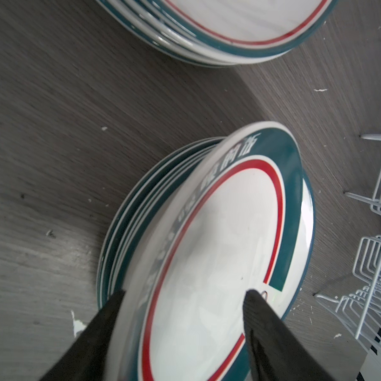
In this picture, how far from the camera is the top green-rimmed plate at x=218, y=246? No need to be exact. 14 centimeters
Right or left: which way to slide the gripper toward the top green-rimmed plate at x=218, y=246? Right
